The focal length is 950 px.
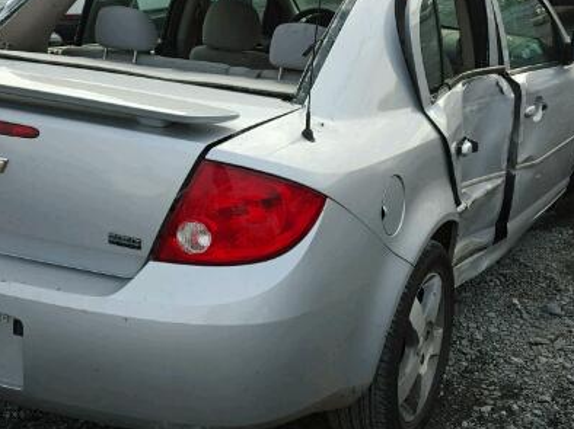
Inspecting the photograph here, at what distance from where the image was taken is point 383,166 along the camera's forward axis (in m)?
2.63

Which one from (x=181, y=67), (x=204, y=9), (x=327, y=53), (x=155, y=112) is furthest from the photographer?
(x=204, y=9)

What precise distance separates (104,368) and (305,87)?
3.19ft

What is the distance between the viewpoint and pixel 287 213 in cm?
234

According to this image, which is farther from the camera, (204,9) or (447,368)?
(204,9)

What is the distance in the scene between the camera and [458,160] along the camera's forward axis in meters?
3.16

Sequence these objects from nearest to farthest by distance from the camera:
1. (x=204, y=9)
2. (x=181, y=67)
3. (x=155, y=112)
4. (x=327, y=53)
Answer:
1. (x=155, y=112)
2. (x=327, y=53)
3. (x=181, y=67)
4. (x=204, y=9)

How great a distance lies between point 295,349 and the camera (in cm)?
235

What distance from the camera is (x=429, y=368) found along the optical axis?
3.10m

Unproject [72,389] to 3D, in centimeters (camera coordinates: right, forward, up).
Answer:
(-54, 237, -44)

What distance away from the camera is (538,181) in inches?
163

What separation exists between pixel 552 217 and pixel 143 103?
11.1 ft

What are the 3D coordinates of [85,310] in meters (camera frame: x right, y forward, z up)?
(-0.50, 2.30, -0.24)

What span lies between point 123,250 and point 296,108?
25.6 inches

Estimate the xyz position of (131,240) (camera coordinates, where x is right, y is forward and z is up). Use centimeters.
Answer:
(-39, 235, -7)

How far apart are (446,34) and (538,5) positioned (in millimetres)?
1058

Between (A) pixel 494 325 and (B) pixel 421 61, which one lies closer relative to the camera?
(B) pixel 421 61

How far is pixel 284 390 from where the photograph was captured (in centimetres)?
239

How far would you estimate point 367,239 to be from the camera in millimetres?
2525

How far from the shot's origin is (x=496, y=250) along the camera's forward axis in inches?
155

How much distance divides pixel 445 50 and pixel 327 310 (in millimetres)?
1383

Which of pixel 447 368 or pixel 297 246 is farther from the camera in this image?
pixel 447 368

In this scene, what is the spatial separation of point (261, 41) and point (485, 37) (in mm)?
949
